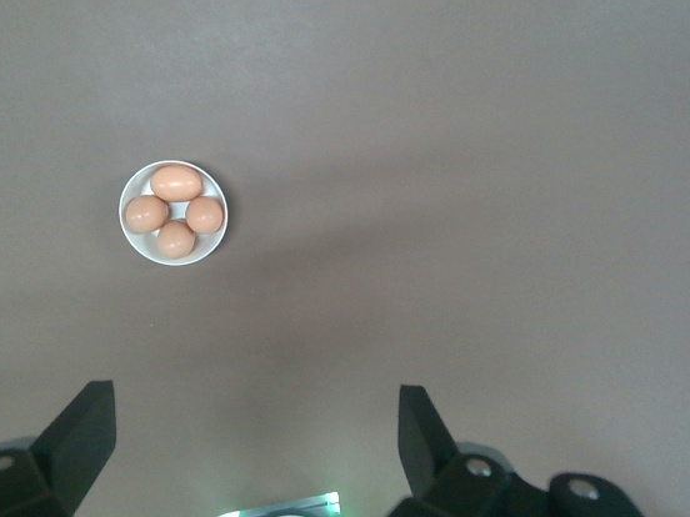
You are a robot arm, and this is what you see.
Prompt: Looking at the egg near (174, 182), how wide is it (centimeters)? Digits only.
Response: 5.6

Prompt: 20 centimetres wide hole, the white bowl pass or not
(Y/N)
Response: Y.

